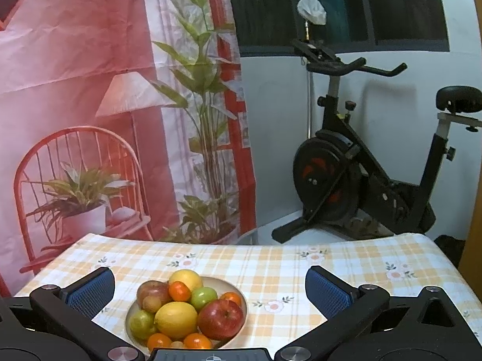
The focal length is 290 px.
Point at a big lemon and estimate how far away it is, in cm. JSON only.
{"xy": [176, 319], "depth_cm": 39.1}
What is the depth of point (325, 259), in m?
0.55
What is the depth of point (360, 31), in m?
1.36
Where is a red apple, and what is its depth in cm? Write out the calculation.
Pixel: (220, 319)
Edge pixels: (197, 319), (244, 319)
Size in pixels = 244 − 197 = 47 px
Actual size ≈ 6.5 cm
Depth = focal length × actual size / size in pixels = 290 × 6.5 / 47 = 40.1 cm
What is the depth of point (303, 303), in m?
0.45
